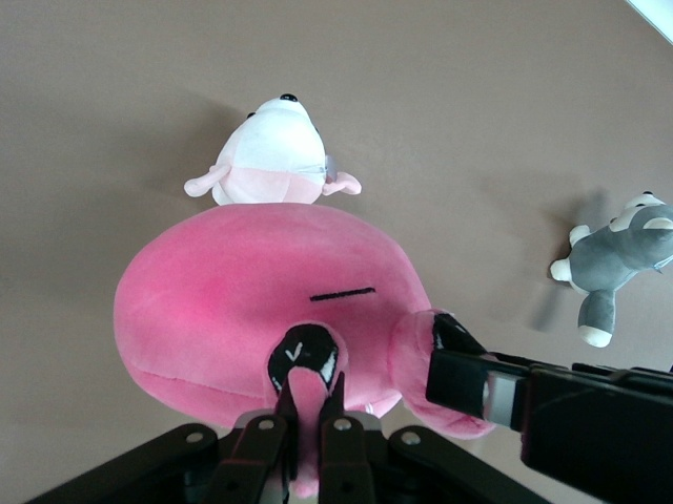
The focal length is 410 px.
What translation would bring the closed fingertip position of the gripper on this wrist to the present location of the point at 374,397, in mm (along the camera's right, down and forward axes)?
(27, 3, 24)

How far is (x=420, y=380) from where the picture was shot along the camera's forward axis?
17.9cm

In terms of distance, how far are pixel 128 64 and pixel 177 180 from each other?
0.130 m

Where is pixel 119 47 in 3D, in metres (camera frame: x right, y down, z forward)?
(-0.233, -0.221, 0.427)

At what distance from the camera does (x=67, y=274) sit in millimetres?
464

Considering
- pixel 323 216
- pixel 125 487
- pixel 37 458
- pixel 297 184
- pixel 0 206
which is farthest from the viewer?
pixel 37 458

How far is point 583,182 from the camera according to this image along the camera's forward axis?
0.723 m

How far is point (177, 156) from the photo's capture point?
1.557 feet

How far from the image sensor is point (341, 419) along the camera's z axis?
121 millimetres

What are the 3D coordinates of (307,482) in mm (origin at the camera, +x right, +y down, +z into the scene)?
(-10, 69, 124)

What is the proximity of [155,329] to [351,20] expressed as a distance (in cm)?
47.0

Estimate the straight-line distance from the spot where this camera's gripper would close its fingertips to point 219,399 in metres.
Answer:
0.046

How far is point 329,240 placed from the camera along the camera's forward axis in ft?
0.654

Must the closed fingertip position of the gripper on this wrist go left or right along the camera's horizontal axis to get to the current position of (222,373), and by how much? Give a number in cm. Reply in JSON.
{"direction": "left", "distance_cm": 4.2}

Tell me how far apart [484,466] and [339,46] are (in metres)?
0.519

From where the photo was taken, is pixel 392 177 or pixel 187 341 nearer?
pixel 187 341

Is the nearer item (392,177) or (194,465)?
(194,465)

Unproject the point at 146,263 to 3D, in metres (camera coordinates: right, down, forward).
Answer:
(-0.093, 0.003, 0.195)

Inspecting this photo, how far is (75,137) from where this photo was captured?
0.433 meters

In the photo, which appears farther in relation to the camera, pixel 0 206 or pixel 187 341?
pixel 0 206

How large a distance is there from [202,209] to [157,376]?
34.7 cm

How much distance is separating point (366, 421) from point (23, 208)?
1.551 ft

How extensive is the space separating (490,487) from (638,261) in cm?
70.6

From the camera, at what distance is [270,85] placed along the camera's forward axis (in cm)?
49.1

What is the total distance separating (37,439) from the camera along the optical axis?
1.631 feet

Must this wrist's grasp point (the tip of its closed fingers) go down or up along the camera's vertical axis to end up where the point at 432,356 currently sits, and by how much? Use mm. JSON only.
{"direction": "up", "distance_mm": 20}

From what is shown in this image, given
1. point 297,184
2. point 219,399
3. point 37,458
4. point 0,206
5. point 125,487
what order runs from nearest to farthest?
1. point 125,487
2. point 219,399
3. point 297,184
4. point 0,206
5. point 37,458
